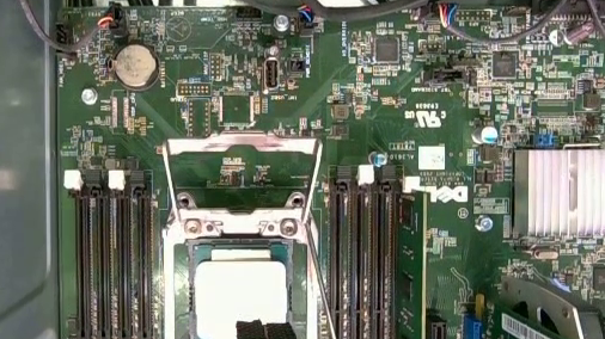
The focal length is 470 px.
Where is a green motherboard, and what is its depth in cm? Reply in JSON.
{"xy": [390, 124], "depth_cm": 23.2}
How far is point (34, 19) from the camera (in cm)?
19.8
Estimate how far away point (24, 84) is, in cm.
20.4
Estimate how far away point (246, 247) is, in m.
0.227
